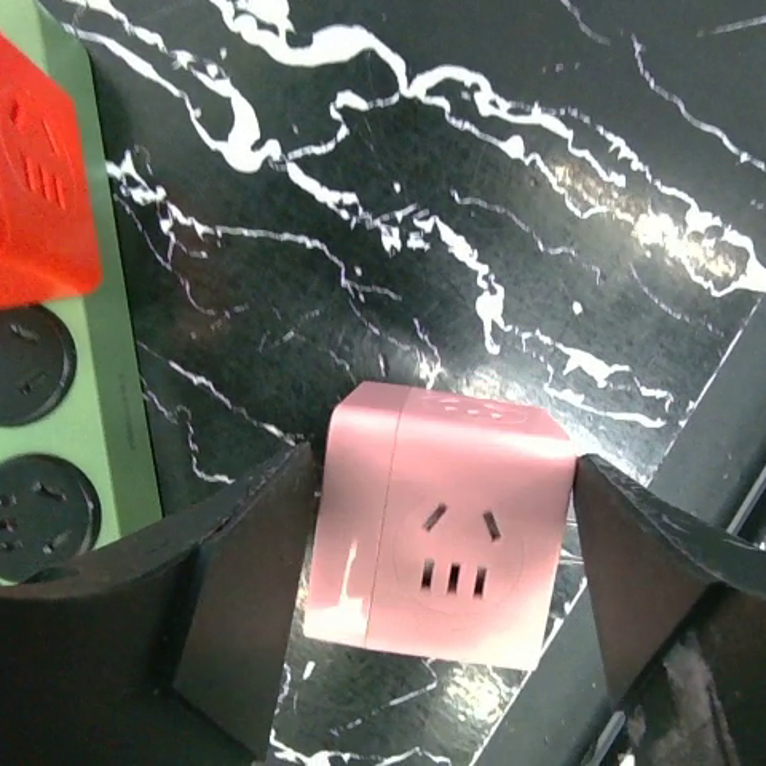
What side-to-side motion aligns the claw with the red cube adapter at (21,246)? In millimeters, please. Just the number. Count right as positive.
-96
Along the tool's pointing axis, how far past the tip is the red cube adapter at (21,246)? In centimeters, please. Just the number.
3.2
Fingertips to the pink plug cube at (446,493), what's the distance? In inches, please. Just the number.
0.2
